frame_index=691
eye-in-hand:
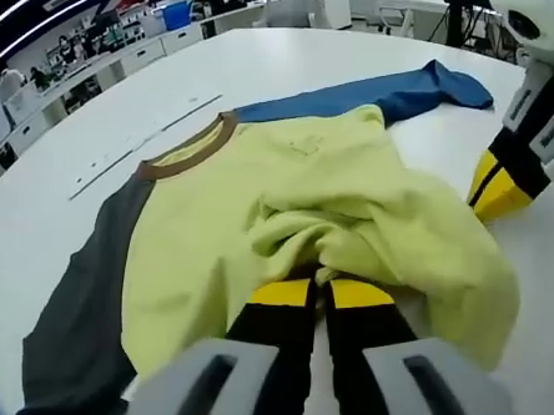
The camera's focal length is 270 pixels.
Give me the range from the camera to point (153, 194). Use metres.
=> 0.244 metres
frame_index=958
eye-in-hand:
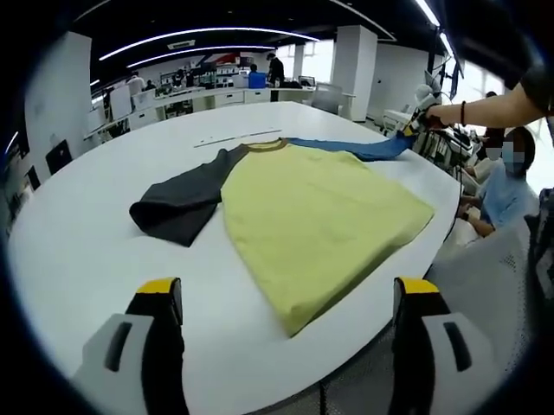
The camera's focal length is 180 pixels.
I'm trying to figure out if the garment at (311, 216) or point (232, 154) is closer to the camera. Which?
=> the garment at (311, 216)
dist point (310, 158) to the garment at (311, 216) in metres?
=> 0.197 metres
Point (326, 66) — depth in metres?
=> 4.367 metres
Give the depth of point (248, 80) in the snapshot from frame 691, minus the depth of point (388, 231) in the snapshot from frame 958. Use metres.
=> 0.173 metres
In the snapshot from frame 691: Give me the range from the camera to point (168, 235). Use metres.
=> 0.203 metres
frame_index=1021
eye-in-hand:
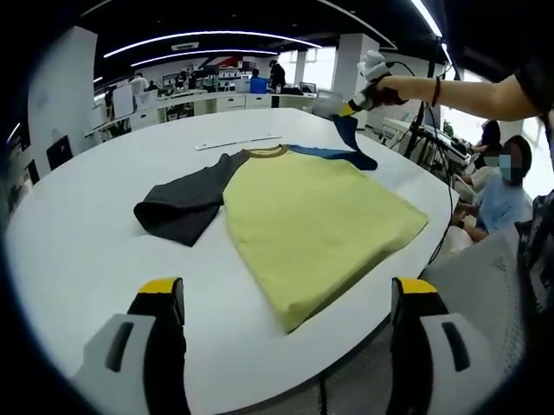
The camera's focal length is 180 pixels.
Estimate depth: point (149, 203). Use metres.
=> 0.230 metres
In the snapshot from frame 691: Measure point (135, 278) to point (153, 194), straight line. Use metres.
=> 0.093 metres
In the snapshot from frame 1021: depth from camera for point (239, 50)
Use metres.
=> 4.618 metres
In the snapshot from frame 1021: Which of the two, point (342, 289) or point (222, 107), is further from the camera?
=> point (222, 107)
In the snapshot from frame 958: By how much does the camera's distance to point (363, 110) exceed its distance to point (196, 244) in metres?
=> 3.760 metres
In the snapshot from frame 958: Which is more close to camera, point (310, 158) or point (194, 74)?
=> point (310, 158)
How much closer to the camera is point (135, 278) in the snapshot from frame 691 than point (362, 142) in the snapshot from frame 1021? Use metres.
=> 0.518 metres
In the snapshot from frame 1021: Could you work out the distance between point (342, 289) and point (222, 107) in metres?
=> 2.447 metres
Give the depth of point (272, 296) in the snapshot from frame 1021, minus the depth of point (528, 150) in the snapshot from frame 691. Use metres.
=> 0.076 metres
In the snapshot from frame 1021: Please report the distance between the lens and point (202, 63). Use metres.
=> 4.446 metres
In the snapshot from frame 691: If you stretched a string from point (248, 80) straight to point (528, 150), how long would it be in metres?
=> 0.419 metres
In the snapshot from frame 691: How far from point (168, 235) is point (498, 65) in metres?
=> 0.605 metres
